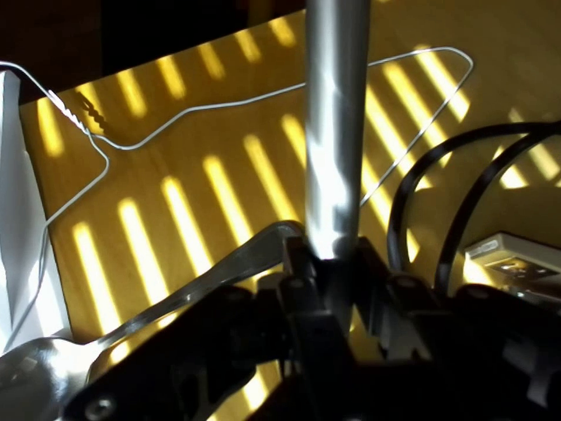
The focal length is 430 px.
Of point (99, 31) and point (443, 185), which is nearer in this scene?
point (443, 185)

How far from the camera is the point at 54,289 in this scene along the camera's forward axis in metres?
0.23

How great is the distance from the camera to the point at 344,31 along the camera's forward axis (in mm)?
119

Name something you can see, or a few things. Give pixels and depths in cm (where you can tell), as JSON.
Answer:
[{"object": "bent wire hanger", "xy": [225, 104]}, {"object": "spatula", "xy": [336, 128], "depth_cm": 13.1}, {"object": "large shiny spoon", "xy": [21, 374], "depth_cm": 19.9}]

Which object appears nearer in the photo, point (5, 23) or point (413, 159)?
point (413, 159)

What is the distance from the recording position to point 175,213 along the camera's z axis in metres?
0.25

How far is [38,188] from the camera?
24.2cm

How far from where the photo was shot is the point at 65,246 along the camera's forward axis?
0.24m

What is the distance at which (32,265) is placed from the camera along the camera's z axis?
228mm

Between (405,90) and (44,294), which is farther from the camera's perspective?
(405,90)

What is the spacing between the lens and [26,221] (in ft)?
0.76

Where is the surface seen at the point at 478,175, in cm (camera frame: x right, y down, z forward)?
(12.4, -2.2, 28.0)

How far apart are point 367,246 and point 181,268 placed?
4.69 inches

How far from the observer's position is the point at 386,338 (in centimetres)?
12.7

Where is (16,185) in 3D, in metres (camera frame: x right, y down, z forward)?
(-0.150, -0.014, 0.234)

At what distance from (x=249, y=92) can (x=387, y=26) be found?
0.12m

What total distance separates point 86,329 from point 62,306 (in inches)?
0.73

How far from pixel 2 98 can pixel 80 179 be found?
0.07 metres
